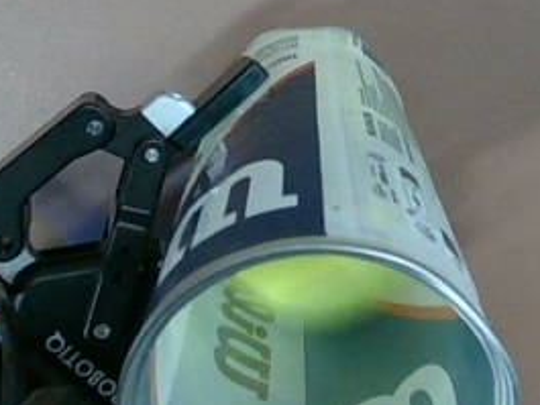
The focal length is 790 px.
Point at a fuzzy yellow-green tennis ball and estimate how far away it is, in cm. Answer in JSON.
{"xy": [322, 290], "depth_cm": 21.5}
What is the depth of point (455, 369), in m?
0.180
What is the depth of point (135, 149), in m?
0.219
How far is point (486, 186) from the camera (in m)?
0.356
